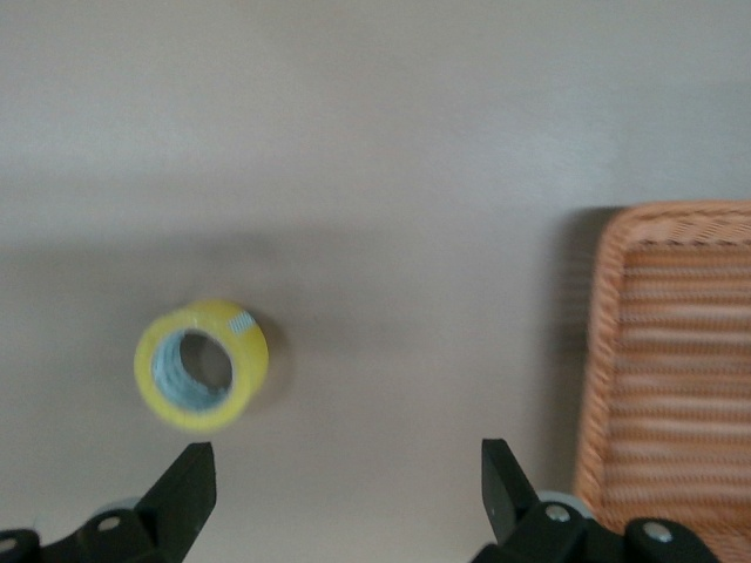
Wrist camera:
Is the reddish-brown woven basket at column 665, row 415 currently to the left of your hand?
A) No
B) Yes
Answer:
A
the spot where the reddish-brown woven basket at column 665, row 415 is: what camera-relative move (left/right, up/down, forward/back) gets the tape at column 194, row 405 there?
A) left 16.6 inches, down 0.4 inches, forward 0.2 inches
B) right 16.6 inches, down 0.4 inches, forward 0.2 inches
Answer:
B
